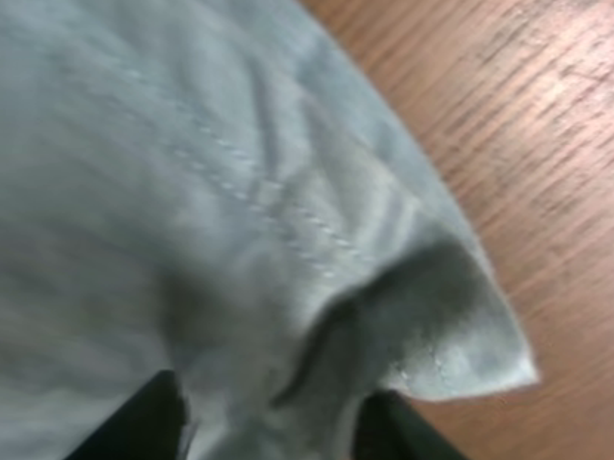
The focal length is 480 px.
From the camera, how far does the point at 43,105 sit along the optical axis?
0.069 m

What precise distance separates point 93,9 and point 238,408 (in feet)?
0.270

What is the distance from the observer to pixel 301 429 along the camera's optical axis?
105mm

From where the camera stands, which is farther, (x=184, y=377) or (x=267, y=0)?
(x=184, y=377)

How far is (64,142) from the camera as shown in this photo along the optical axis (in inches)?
2.86

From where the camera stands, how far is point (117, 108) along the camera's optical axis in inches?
2.82

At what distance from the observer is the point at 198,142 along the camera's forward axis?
75 mm

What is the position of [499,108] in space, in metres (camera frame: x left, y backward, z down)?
(-0.032, -0.083, -0.020)

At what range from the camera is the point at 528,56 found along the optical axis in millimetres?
80

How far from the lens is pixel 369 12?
2.83 inches

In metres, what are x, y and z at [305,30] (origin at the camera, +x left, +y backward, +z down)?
(0.000, -0.071, -0.030)

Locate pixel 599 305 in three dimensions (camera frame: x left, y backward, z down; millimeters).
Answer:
(-63, -110, 16)

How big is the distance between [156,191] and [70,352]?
0.041m

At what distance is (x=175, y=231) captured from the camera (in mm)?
82

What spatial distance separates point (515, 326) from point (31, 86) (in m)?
0.103

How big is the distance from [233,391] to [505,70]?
8.0 cm

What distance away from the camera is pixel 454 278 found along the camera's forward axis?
0.093m

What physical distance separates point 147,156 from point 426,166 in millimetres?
47

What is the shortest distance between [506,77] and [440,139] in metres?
0.014

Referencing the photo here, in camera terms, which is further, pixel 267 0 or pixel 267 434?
pixel 267 434

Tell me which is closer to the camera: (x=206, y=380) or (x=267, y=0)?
(x=267, y=0)
